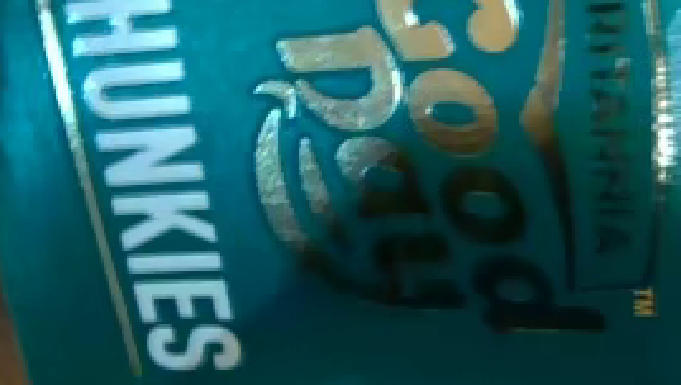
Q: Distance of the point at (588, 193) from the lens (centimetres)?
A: 7 cm.
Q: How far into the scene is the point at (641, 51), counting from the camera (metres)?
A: Roughly 0.06 m.
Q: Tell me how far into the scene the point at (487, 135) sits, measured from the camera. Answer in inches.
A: The point at (487, 135) sits about 3 in away.
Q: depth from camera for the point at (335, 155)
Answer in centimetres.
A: Around 7 cm.
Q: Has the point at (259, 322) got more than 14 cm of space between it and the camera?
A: No
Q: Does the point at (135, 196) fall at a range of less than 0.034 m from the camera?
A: No
